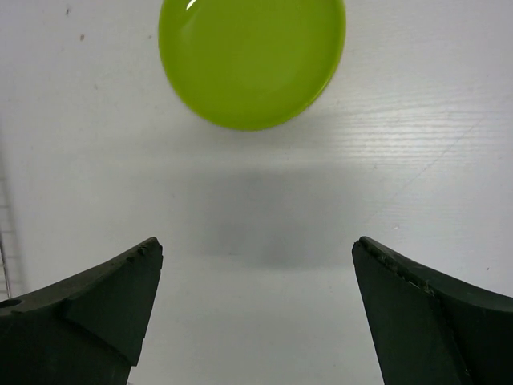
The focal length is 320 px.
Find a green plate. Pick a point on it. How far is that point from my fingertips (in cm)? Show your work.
Where the fingertips would meet: pixel (256, 244), depth ≈ 14.9 cm
Green plate: pixel (248, 63), depth ≈ 26.3 cm
Ahead = object depth - fingertip depth = 26.3 - 14.9 = 11.4 cm
Right of the fingertips ≈ -0.8 cm
Down from the fingertips ≈ -13.3 cm
Straight-line distance = √(ahead² + right² + down²) = √(11.4² + (-0.8)² + (-13.3)²) = 17.5 cm
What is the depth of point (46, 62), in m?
0.305
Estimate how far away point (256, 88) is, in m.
0.264
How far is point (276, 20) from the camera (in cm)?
25.3
